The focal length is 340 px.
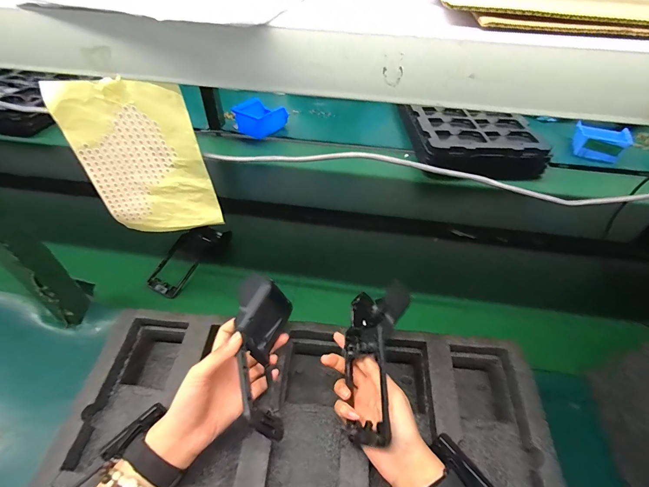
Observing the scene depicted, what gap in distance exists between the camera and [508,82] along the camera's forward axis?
0.824 ft

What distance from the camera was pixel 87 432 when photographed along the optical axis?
1.367 feet

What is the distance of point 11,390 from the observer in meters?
0.520

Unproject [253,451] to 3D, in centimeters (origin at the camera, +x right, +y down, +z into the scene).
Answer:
(-8.3, 24.2, 39.4)

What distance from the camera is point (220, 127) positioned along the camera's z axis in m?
1.044

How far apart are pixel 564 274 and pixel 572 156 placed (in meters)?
0.483

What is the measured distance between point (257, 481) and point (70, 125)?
41.4 cm

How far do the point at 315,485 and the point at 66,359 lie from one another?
17.36 inches

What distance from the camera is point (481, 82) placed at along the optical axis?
25.3cm

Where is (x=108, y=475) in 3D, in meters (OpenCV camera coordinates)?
(-0.212, 0.227, 0.331)

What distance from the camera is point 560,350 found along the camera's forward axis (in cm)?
55.0

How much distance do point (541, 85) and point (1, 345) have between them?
31.43 inches

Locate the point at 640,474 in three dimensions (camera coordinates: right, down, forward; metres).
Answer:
(0.392, 0.286, 0.419)

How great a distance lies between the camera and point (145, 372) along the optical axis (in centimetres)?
52.0

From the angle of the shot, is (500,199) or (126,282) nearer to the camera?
(126,282)

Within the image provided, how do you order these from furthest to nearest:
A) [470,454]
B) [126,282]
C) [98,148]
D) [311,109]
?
[311,109], [126,282], [470,454], [98,148]

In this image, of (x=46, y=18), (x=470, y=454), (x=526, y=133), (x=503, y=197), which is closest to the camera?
(x=46, y=18)

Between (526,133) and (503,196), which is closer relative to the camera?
(503,196)

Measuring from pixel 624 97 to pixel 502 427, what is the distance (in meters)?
0.394

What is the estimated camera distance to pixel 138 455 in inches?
13.08

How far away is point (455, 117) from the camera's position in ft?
3.425

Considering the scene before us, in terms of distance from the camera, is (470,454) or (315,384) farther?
(315,384)

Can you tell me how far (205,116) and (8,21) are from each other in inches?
29.75
